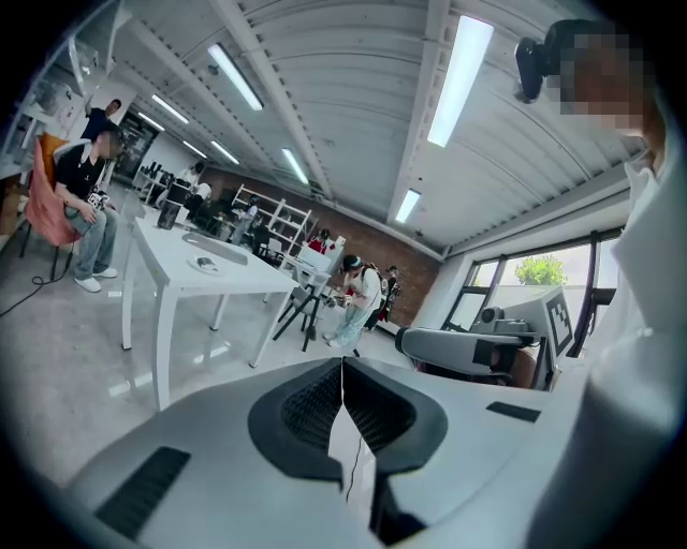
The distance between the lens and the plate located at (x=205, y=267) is 0.46 m.
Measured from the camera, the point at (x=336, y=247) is 4.12 m away.
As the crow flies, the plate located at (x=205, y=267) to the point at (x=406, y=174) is 2.61 m.
